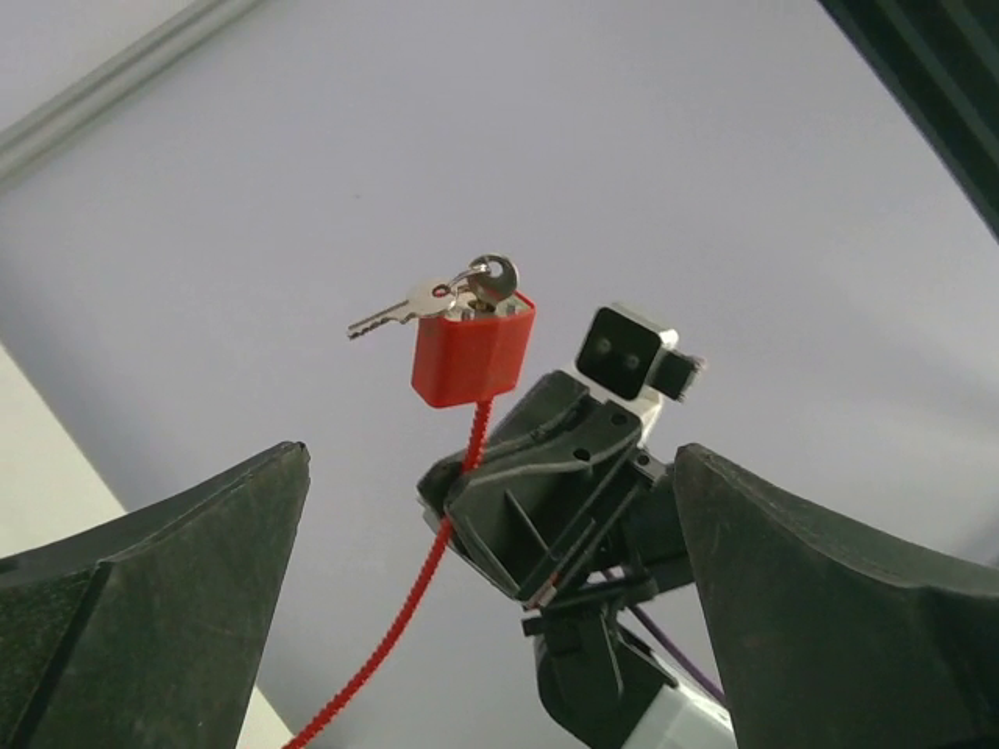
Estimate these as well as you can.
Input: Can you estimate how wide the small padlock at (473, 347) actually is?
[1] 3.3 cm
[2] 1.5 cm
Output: 1
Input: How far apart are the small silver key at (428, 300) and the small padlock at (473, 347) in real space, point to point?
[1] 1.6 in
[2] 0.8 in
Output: 2
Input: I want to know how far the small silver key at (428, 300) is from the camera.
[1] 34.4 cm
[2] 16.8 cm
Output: 2
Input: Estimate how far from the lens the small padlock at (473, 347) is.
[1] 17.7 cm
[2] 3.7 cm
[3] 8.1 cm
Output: 1
